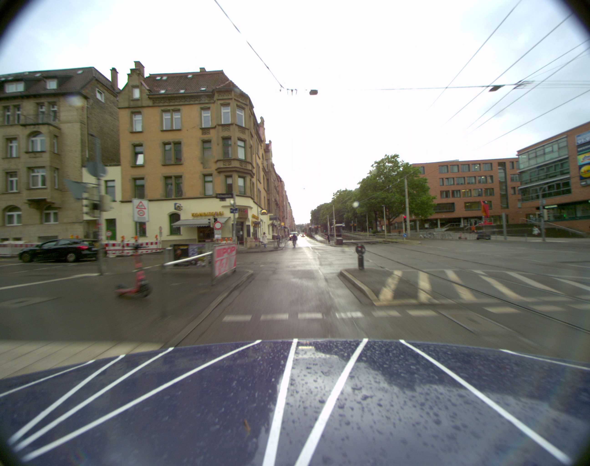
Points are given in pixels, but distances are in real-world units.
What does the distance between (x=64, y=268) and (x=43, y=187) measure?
1656 cm

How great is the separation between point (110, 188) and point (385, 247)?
95.8ft

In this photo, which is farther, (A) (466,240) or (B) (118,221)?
(A) (466,240)

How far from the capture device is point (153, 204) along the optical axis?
20449mm

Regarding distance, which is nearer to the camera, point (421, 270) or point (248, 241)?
point (421, 270)

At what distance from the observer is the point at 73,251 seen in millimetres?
12047

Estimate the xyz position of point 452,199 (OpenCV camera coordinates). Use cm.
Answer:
(3985, -899, 5275)

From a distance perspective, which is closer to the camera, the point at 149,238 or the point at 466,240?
the point at 149,238

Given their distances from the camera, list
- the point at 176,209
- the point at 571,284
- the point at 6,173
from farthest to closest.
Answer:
the point at 6,173, the point at 176,209, the point at 571,284

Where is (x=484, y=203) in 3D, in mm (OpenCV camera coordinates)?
(48160, -8245, 52868)

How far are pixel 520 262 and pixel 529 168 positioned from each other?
44.3 metres

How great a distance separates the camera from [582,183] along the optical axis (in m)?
31.1

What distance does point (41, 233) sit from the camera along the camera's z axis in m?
20.3

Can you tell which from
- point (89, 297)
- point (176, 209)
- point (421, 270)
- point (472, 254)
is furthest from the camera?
point (176, 209)

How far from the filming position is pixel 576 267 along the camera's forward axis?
28.3 feet

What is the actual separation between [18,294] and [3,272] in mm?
8162

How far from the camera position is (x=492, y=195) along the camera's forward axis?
52910 millimetres

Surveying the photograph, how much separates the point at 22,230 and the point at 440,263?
119 ft

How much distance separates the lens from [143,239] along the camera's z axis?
2043cm

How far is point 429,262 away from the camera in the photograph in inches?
451

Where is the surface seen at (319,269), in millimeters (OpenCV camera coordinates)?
(1175, 1748, 10638)

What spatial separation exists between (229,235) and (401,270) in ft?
51.4

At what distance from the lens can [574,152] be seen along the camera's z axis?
32.0m
